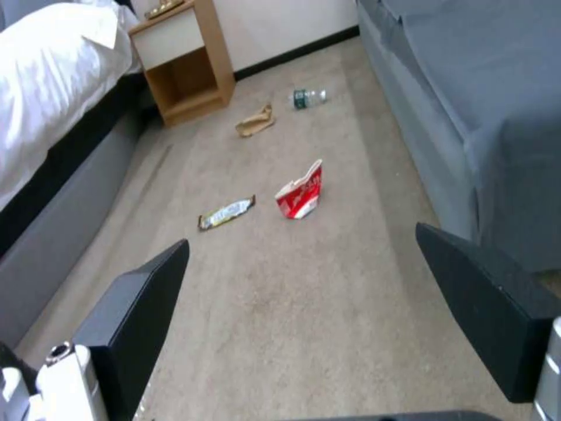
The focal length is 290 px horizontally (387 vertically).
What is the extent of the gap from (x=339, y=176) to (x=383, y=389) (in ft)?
1.741

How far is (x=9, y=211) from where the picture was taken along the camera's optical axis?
2.892ft

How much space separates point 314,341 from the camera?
1.958 ft

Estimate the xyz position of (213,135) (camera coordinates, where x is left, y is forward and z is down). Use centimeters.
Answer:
(34.3, 145.9, -27.2)

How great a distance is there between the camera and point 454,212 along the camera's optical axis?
0.522 m

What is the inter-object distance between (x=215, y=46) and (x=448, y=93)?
4.668 ft

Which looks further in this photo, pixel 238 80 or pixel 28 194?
pixel 238 80

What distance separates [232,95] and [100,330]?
1.782 meters

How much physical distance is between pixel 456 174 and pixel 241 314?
0.508m

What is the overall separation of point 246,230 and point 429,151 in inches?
20.94

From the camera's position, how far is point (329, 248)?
0.748m

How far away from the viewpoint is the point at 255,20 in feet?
5.693

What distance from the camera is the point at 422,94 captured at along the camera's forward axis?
0.575 m

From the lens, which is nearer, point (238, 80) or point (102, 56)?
point (102, 56)

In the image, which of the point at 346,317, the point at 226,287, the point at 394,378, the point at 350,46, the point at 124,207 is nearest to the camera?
the point at 394,378

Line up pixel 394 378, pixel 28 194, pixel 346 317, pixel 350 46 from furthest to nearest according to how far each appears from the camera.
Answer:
pixel 350 46 → pixel 28 194 → pixel 346 317 → pixel 394 378

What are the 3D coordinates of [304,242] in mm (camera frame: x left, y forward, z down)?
(-66, 789, 72)

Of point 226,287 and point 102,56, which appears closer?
point 226,287

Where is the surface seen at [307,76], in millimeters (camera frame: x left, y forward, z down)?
(-144, 1575, -537)

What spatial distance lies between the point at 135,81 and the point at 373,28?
1.343m

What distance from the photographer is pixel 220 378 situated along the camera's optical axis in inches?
23.98

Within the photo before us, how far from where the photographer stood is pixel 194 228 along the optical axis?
3.262ft

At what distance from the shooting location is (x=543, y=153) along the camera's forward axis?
0.373 m
